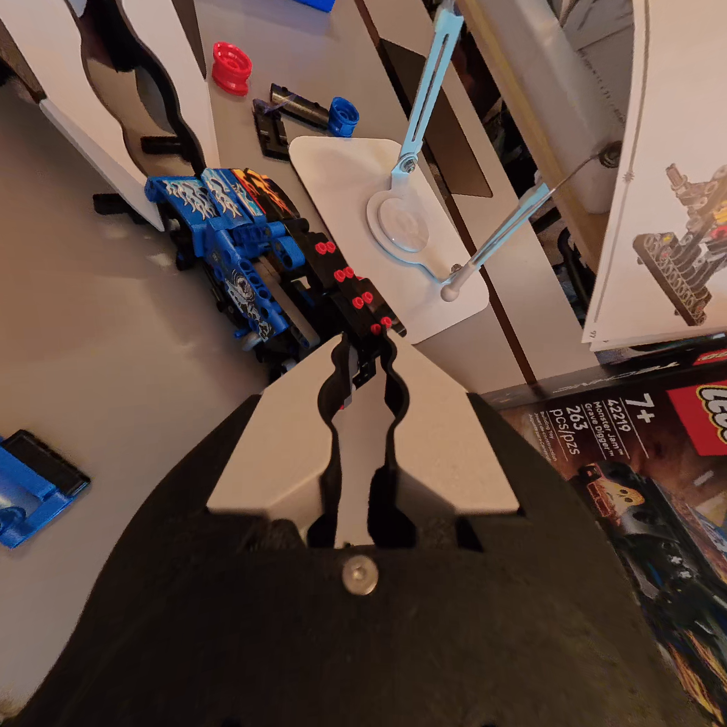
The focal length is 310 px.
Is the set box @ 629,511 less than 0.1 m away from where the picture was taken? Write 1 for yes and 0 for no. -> 0
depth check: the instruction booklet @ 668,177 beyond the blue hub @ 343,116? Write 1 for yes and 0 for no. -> 0
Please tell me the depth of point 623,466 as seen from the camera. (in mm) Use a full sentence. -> Along the camera's viewing axis, point 623,466 is 154 mm out.
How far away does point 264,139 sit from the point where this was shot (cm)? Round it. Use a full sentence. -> The camera sees point 264,139 at a depth of 27 cm.
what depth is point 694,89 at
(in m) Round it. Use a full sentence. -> Point 694,89 lies at roughly 0.10 m from the camera.
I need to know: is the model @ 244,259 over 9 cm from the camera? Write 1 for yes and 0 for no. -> 1
